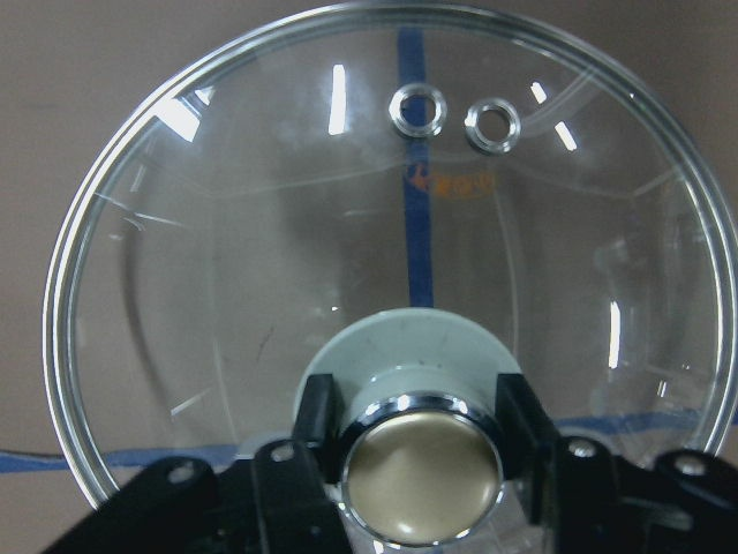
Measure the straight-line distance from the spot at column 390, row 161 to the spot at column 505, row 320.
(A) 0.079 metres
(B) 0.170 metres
A
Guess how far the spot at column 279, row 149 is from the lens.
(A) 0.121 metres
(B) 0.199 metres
B
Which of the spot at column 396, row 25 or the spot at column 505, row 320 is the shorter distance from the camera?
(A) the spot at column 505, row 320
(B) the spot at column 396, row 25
B
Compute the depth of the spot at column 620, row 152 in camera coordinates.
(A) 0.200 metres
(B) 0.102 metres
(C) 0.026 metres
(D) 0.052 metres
A
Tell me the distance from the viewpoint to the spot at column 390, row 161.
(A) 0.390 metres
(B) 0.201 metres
B
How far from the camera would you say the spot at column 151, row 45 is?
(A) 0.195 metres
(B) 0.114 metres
A
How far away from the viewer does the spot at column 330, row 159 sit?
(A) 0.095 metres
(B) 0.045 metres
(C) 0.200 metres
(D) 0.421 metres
C
